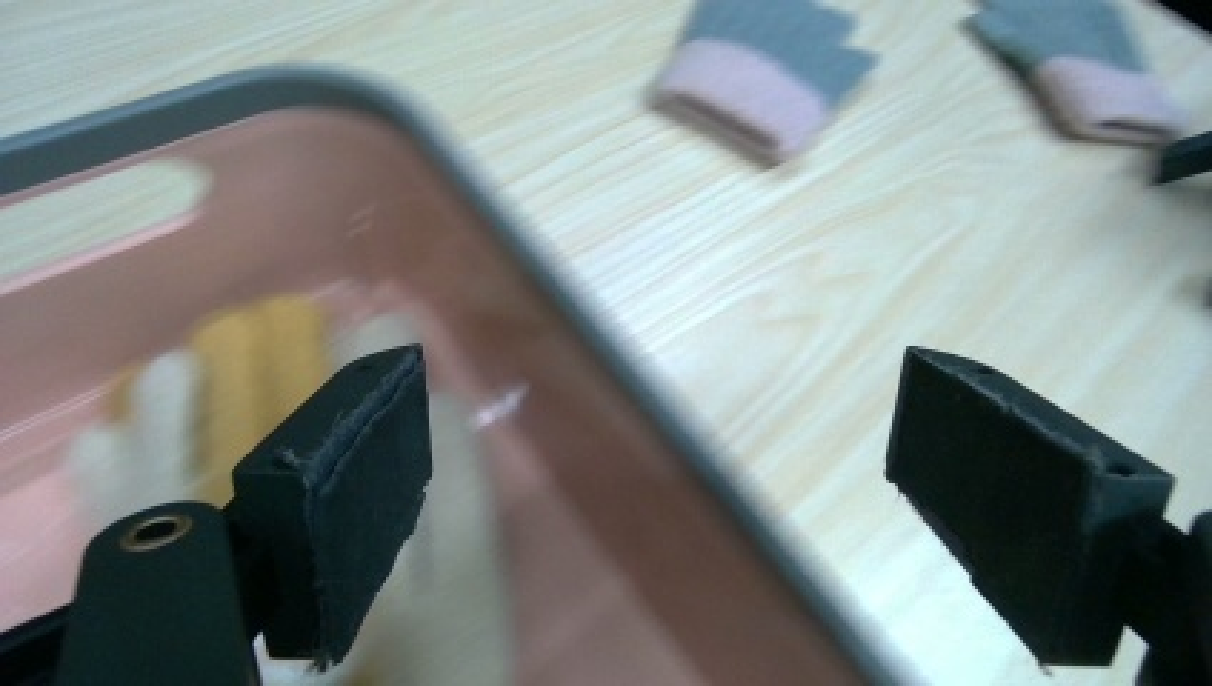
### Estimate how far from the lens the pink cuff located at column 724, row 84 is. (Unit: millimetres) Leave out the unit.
308

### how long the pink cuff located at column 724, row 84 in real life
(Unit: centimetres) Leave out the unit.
8.0

